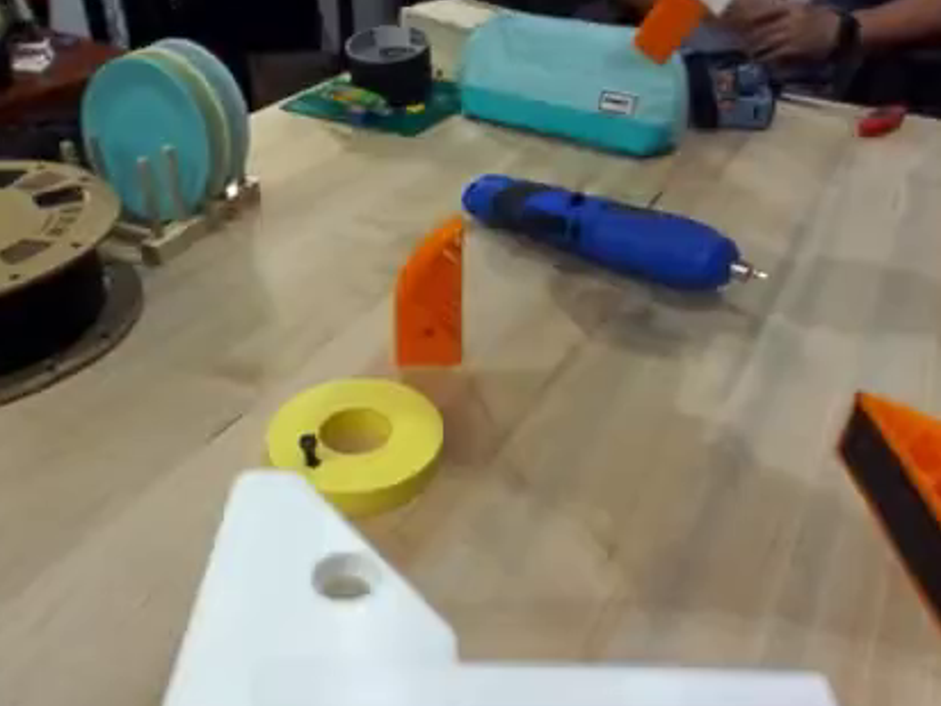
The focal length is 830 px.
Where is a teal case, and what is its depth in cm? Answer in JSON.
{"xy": [560, 78], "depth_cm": 77.4}
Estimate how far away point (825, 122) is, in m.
0.836
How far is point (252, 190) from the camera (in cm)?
66.8
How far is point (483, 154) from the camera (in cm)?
76.5
